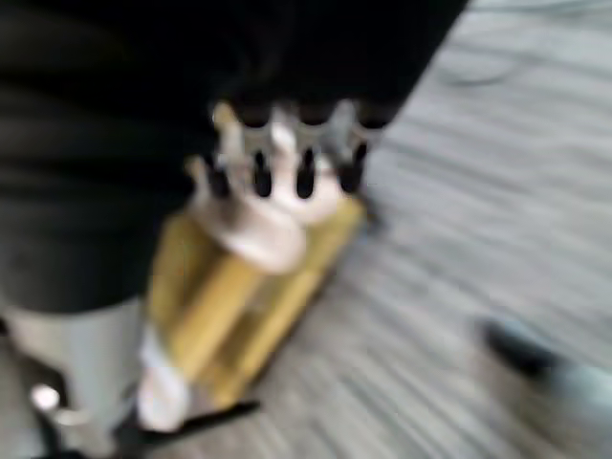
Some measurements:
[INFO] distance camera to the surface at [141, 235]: 0.104 metres
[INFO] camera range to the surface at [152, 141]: 0.063 metres
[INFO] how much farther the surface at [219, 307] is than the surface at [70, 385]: 0.265 metres
